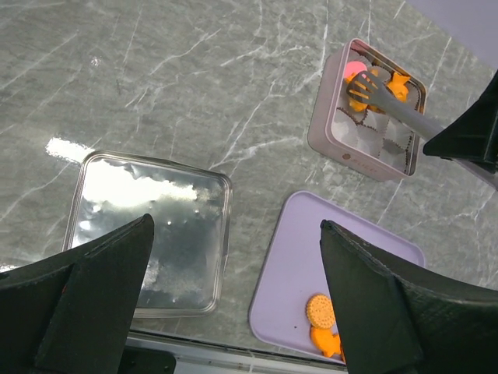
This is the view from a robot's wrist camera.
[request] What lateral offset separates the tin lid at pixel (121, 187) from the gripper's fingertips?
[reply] The left-right offset of the tin lid at pixel (121, 187) with respect to the end effector is 15 centimetres left.
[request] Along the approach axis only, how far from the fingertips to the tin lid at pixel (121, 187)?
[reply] The forward distance from the fingertips along the gripper's axis to the tin lid at pixel (121, 187) is 15 centimetres.
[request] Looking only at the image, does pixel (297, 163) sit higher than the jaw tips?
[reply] Yes.
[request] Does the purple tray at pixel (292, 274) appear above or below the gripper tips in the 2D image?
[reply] In the 2D image, the purple tray at pixel (292, 274) is below the gripper tips.
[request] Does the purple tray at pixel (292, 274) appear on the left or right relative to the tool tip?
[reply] In this image, the purple tray sits on the gripper's right.
